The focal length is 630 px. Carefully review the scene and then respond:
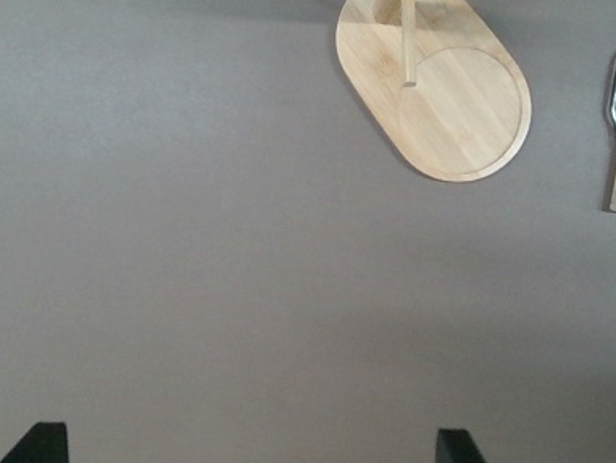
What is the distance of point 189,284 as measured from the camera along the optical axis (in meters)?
0.623

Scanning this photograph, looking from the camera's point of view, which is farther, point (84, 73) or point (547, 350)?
point (547, 350)

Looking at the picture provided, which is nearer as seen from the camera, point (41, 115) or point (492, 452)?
point (41, 115)

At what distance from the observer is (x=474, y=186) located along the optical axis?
2.023ft

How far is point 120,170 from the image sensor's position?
0.609 metres

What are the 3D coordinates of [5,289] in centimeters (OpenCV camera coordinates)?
(-30.5, 5.9, 62.0)

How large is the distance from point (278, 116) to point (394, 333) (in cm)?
24.4

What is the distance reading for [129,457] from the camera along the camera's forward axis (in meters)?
0.643

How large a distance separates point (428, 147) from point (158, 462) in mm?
420

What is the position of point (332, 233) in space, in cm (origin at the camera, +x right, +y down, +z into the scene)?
(2.4, 0.2, 62.0)

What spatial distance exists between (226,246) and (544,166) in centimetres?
32.1

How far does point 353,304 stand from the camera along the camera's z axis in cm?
62.8

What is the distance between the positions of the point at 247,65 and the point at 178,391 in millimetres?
333

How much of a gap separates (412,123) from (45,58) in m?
0.359

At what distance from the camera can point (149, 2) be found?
59.1 cm

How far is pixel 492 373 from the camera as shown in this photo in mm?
639

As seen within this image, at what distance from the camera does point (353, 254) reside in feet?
2.042

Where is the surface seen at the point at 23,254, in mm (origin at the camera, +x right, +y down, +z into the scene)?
(-285, 23, 616)

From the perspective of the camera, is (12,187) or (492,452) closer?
(12,187)

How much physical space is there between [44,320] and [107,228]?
11.5 cm

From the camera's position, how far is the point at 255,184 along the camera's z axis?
2.011 feet
